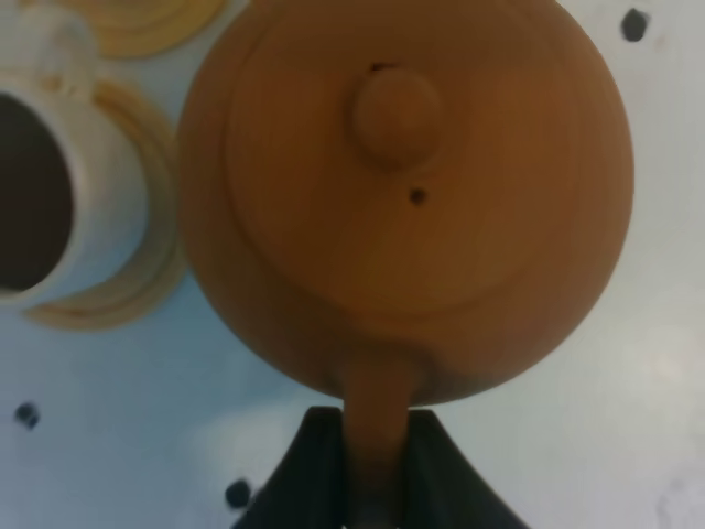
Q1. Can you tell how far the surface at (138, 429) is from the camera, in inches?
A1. 8.7

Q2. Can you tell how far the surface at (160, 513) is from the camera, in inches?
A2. 8.7

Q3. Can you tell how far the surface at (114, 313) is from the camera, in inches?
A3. 8.5

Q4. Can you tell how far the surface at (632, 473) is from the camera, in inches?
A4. 8.0

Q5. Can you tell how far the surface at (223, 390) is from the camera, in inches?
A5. 8.4

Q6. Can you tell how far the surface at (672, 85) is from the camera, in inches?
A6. 7.8

